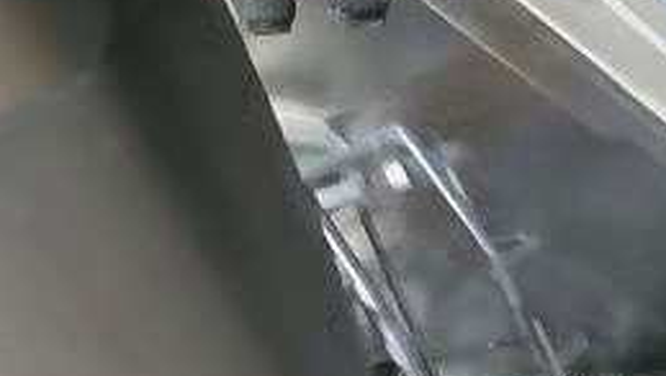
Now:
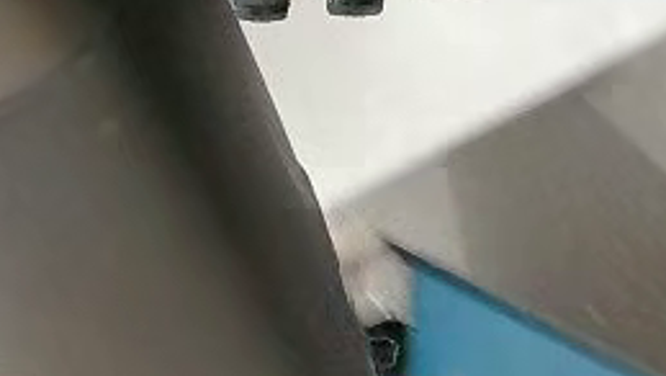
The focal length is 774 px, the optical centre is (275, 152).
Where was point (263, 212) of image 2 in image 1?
on the gripper
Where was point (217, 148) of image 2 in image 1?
on the gripper
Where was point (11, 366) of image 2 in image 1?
on the gripper
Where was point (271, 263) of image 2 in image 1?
on the gripper
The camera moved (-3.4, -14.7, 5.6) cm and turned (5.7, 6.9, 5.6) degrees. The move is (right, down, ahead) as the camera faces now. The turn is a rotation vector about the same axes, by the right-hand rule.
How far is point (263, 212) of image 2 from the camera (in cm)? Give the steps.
In image 1: it moves with the camera, so can't triangulate
Depth ≈ 6.7 cm
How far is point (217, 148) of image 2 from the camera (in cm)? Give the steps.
In image 1: it moves with the camera, so can't triangulate
Depth ≈ 6.1 cm
